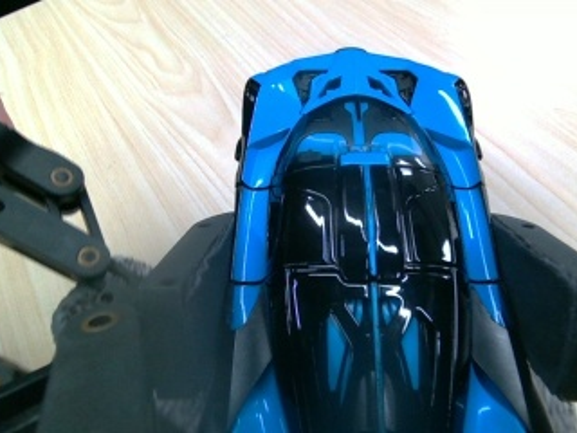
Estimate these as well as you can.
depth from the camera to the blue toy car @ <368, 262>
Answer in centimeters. Depth: 7.0 centimeters.
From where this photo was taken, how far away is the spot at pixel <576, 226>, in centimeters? Looks like 18.9 centimeters.
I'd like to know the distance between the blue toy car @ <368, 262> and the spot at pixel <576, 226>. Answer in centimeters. Straight line: 17.9 centimeters.
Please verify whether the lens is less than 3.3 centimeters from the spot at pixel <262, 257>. no
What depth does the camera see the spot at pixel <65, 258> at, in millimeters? The camera is 103 millimeters from the spot at pixel <65, 258>.
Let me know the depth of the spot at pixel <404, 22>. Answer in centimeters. I'd say 29.7 centimeters.
